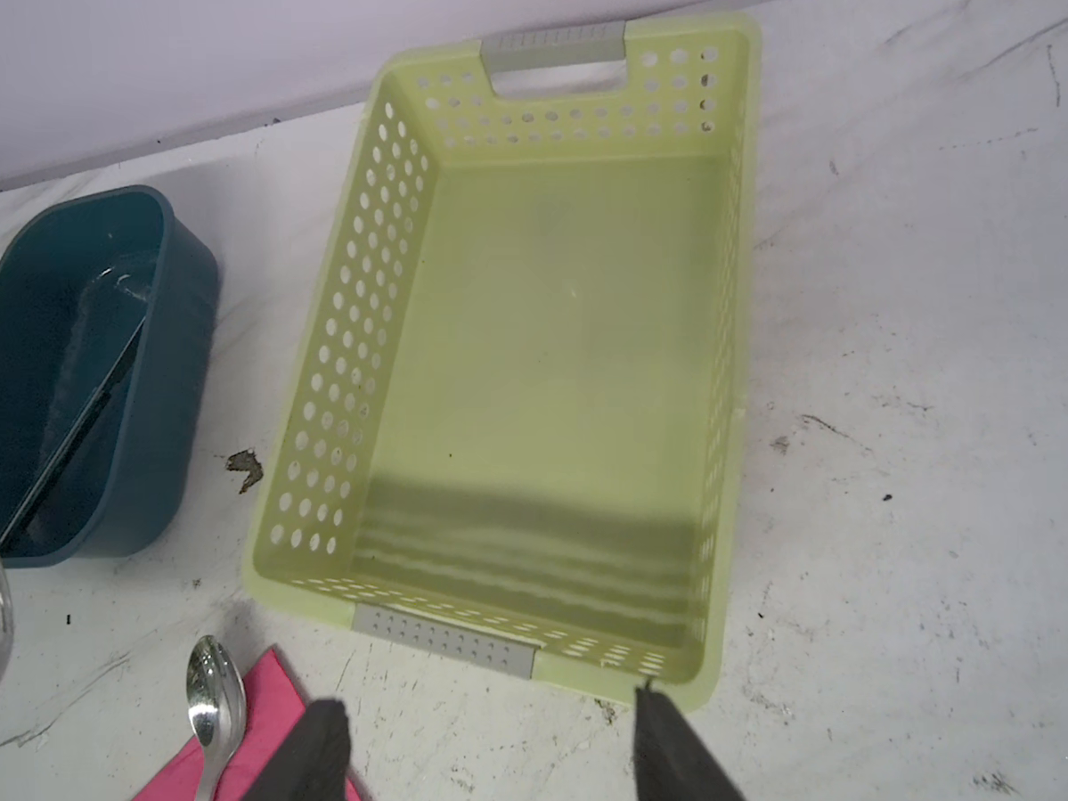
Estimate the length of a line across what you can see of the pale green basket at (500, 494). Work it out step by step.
True size ≈ 29.4 cm
Opposite edges: (476, 659), (547, 32)
Apparent size = √((547 - 476)² + (659 - 32)²) = 631 px
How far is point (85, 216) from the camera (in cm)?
46.2
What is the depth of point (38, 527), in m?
0.434
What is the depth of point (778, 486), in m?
0.295
